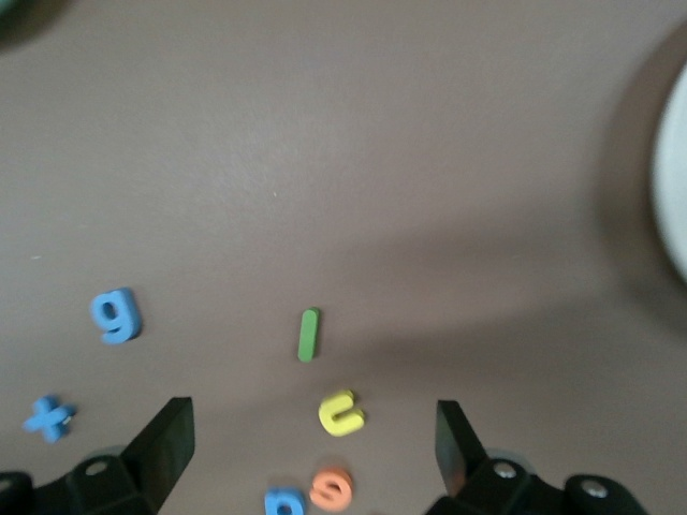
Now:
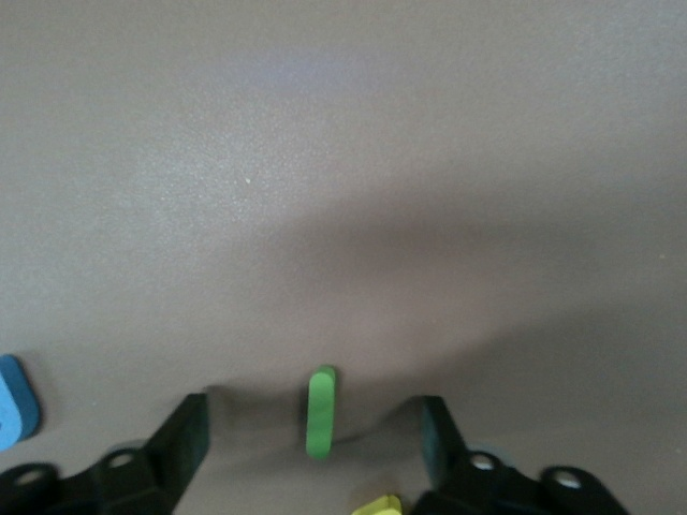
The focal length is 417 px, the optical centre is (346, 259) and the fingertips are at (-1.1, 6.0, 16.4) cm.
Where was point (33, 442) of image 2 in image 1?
[136, 341]
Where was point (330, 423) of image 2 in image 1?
[313, 340]
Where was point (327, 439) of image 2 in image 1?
[311, 350]
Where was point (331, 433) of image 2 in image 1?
[314, 347]
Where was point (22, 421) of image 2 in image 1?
[131, 326]
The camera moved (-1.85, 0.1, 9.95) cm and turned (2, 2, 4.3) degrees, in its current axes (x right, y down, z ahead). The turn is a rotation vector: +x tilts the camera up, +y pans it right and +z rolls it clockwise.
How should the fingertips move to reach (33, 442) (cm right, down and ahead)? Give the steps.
Same point in image 1: (136, 341)
Lens distortion: small
Corrected for the turn = (136, 341) rotated by (-2, -2, -4.3) degrees = (123, 374)
Shift in x = 123 - 33 = 90 px
Pixels from centre = 123 - 346 = -223 px
Depth = (focal length * move right - pixels from centre * move ahead) / shift = (417 * (-1.85) - (-223) * 9.95) / 90 = (-771.45 - (-2218.85)) / 90 = 1447.4 / 90 = 16.1 cm
Right of the camera ≈ -12.2 cm
Down from the camera ≈ 7.2 cm
Offset = (right, down, depth) - fingertips = (-12.2, 7.2, 16.1) - (-1.1, 6.0, 16.4) = (-11.1, 1.2, -0.3) cm
Between the fingers? no
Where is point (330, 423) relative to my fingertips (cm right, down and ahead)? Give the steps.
Same point in image 1: (313, 340)
Lens distortion: small
Corrected for the turn = (313, 340) rotated by (-2, -2, -4.3) degrees = (305, 358)
Shift in y = 358 - 423 = -65 px
Pixels from centre = 358 - 259 = 99 px
Depth = (focal length * move down - pixels from centre * move ahead) / shift = (417 * 0.1 - 99 * 9.95) / (-65) = (41.7 - 985.05) / (-65) = -943.35 / (-65) = 14.5 cm
Right of the camera = (x - centre x) * depth / focal length = (330 - 346) * 14.5 / 417 = -0.6 cm
Down from the camera = (y - centre y) * depth / focal length = (423 - 259) * 14.5 / 417 = 5.7 cm
Offset = (right, down, depth) - fingertips = (-0.6, 5.7, 14.5) - (-1.1, 6.0, 16.4) = (0.5, -0.3, -1.9) cm
Between the fingers? yes
